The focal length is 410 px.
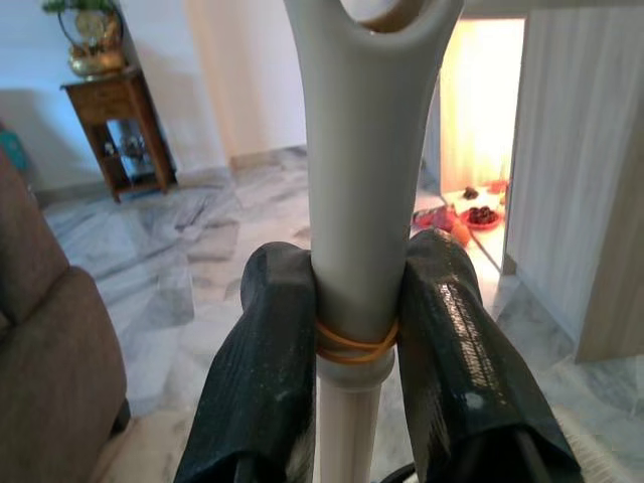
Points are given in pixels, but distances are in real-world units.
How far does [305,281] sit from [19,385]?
893 millimetres

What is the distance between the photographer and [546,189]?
3.359 feet

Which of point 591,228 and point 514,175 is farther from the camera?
point 514,175

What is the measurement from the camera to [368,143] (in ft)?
0.218

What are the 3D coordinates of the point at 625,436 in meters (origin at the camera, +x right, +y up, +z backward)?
(0.607, -0.399, -0.836)

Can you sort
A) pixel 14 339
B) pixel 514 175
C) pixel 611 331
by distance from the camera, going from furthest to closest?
pixel 514 175, pixel 611 331, pixel 14 339

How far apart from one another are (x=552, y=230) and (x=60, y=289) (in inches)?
44.38

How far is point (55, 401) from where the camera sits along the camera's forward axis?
0.773 metres

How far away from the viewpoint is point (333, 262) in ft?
0.263

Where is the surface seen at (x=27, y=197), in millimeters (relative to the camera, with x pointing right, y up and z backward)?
(-599, 85, -815)

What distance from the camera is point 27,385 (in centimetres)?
74.4

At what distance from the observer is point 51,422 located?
76.4 centimetres

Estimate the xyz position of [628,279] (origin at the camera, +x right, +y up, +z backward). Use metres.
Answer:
(0.645, -0.083, -0.875)

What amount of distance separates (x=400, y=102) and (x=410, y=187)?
1.9 cm

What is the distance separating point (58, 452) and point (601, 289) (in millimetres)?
1143

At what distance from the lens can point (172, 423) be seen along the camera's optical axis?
40.41 inches

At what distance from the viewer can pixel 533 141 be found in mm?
1054

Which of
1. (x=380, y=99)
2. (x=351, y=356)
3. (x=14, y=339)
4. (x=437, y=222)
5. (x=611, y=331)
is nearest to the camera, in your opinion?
(x=380, y=99)

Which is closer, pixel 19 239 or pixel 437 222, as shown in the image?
pixel 19 239

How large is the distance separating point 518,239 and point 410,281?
4.129 ft

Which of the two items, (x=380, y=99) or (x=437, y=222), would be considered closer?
(x=380, y=99)

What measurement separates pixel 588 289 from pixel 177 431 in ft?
3.331

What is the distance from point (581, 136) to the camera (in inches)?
33.70
